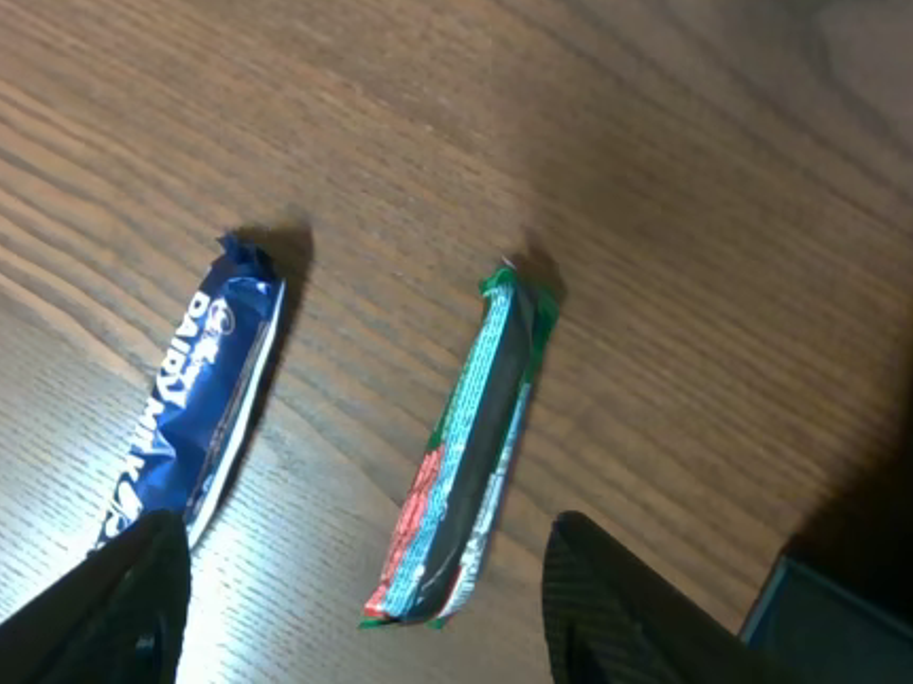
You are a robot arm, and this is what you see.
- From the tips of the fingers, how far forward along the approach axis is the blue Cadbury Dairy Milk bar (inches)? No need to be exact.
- About 5 inches
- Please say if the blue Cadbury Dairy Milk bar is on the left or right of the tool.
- Left
